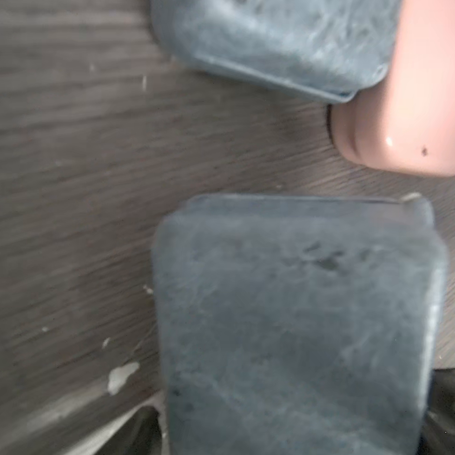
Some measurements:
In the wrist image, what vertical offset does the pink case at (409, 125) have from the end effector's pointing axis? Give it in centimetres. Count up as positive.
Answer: 7.5
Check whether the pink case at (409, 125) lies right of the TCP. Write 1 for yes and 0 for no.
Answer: 1
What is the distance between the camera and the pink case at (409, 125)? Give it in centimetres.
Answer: 10.6
